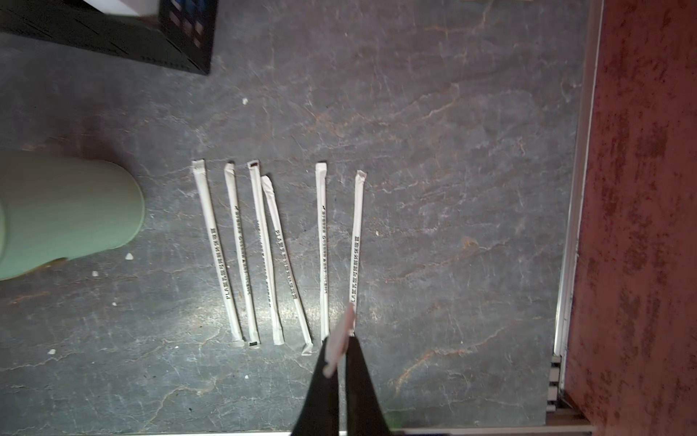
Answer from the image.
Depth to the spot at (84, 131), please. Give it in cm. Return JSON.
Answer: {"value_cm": 30.1}
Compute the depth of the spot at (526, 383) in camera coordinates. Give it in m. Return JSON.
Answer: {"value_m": 0.367}
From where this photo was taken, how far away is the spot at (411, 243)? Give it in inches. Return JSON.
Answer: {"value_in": 13.3}
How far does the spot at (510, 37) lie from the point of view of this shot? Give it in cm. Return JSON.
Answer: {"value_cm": 32.1}
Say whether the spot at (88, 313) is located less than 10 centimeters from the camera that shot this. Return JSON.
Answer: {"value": false}
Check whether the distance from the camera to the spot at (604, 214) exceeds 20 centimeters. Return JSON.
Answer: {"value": true}
